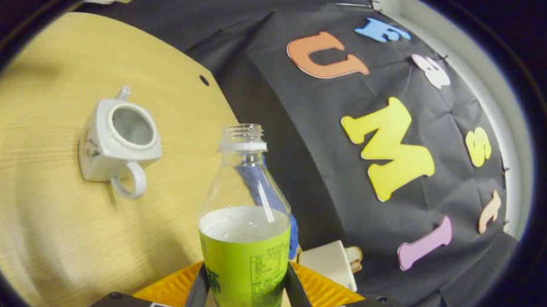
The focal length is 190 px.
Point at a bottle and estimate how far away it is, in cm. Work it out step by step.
Pixel: (245, 211)
Edge pixels: (199, 228), (290, 228)
Span in the image = 290 − 199 = 91 px
True span ≈ 5.4 cm
Distance from the camera = focal length × true span / span in the image = 190 × 5.4 / 91 = 11.3 cm
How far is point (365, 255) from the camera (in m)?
0.583
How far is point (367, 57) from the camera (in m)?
0.566
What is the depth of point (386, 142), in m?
0.565
